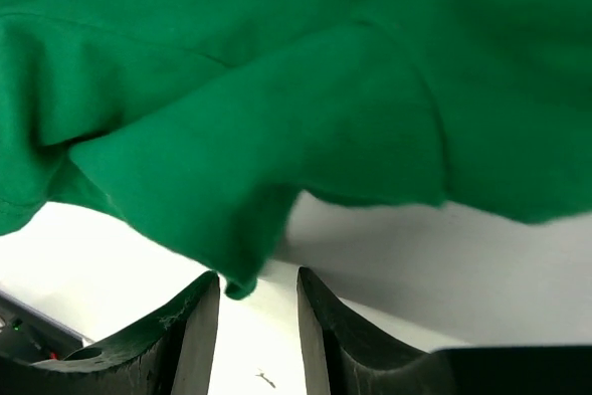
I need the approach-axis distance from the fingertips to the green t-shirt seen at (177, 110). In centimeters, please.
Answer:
2.5 centimeters along the approach axis.
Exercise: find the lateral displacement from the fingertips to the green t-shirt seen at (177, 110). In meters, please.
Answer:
For the green t-shirt seen at (177, 110): 0.024 meters left.
